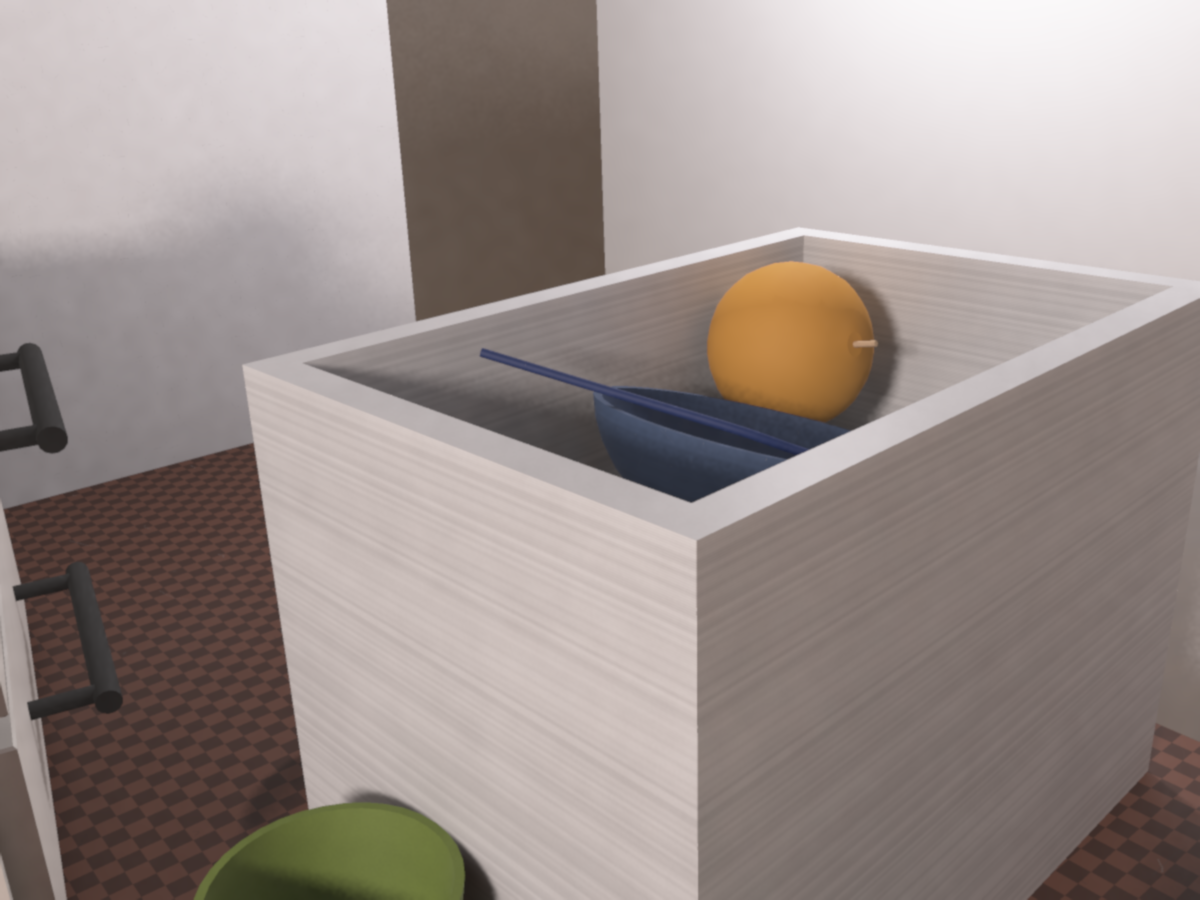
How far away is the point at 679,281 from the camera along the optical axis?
0.505 m

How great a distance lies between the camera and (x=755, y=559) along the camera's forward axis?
0.267m

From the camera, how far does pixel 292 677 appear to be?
1.400 ft

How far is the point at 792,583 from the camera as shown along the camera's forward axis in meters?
0.280

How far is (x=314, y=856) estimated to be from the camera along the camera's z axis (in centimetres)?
38.3

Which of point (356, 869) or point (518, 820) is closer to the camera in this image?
point (518, 820)

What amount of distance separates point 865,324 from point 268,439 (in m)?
0.249

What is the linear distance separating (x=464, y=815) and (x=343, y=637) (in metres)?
0.072

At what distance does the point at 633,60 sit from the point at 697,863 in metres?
0.908

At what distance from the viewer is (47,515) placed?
2.721 feet

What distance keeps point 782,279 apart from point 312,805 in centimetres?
27.9

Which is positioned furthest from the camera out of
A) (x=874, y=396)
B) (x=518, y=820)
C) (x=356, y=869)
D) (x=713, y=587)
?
(x=874, y=396)

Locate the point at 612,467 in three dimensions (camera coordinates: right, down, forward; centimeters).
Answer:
(0.5, 0.8, 50.4)

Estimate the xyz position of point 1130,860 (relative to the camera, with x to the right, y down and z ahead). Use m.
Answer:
(0.212, 0.164, 0.468)

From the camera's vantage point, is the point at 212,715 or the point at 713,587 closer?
the point at 713,587

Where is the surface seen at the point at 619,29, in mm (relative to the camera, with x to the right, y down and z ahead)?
(18, -385, 1071)

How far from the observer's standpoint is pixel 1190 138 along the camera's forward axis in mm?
710

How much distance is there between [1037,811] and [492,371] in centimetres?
26.2

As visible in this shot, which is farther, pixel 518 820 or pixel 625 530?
pixel 518 820

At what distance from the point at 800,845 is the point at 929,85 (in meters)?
0.666

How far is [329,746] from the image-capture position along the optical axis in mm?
420

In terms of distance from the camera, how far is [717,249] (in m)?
0.534

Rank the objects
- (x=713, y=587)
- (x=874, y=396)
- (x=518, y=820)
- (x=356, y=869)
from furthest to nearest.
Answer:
(x=874, y=396), (x=356, y=869), (x=518, y=820), (x=713, y=587)
